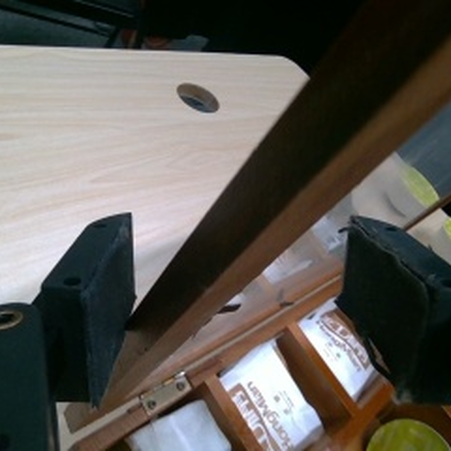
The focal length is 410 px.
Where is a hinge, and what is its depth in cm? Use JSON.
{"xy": [170, 391], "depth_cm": 18.0}
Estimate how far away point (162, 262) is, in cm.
28.6
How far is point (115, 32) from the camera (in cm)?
143.9
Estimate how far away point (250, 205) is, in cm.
6.3
